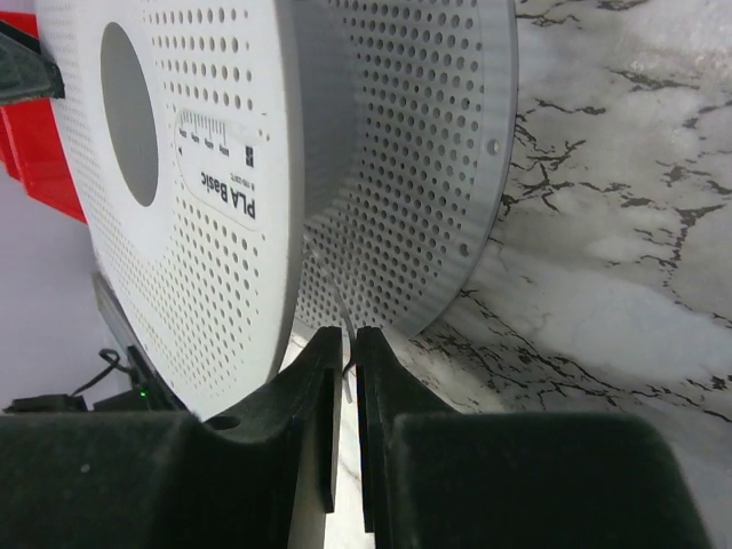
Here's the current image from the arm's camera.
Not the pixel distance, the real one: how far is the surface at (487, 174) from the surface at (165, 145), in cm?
8.6

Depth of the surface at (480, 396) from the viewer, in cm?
14.3

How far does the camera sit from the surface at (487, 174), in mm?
120

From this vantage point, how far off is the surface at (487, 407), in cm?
14.2

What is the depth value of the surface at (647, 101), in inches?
3.5

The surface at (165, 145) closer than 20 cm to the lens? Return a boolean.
True

